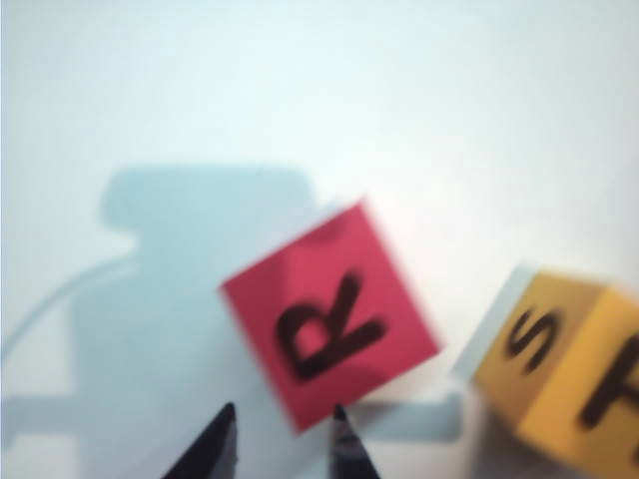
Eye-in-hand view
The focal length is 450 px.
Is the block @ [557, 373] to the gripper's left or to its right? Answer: Right
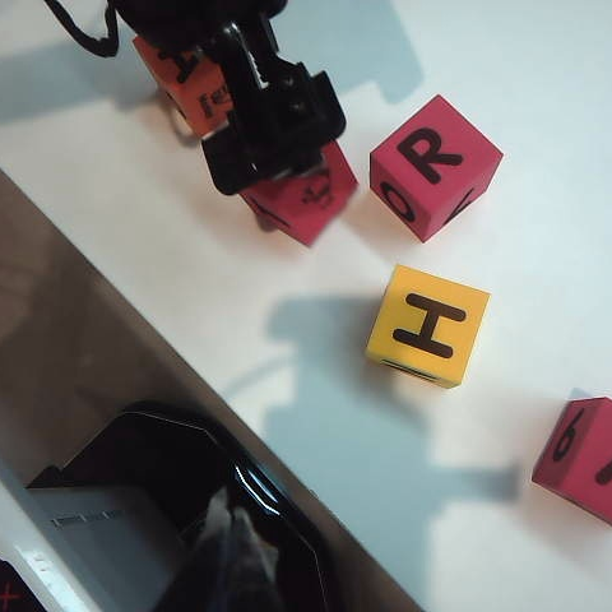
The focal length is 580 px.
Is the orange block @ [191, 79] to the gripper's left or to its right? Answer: Left
